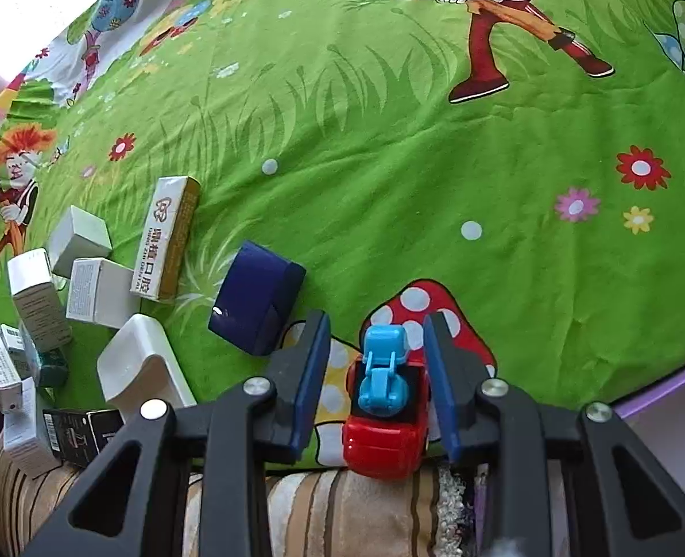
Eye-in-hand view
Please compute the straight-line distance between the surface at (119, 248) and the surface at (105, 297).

Around 6.5 cm.

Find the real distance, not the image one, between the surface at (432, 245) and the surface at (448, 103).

Around 8.4 cm.

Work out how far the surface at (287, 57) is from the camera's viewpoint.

Around 22.5 cm.

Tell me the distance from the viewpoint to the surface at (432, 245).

Around 16.1 cm.

